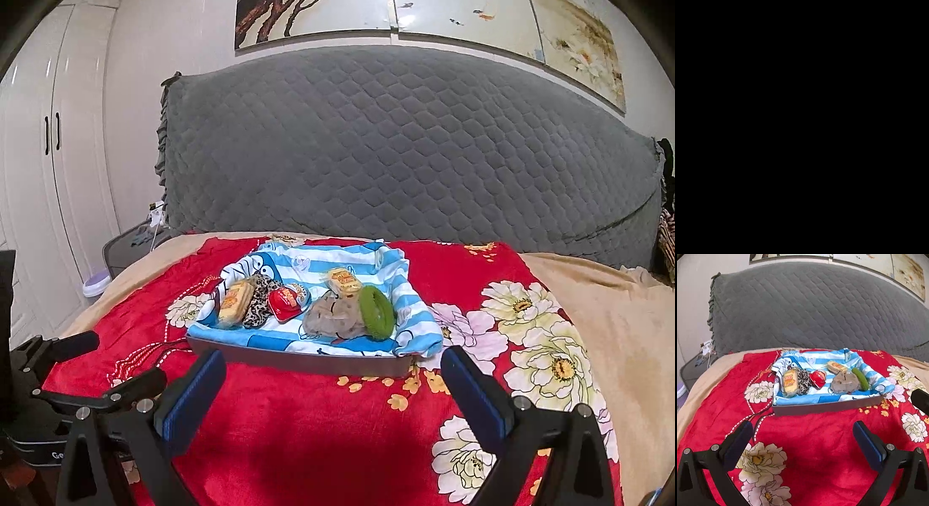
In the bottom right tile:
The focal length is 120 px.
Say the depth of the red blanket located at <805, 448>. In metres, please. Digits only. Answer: 0.210
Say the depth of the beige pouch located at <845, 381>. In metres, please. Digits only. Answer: 0.323
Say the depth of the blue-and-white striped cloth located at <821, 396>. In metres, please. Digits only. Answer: 0.270
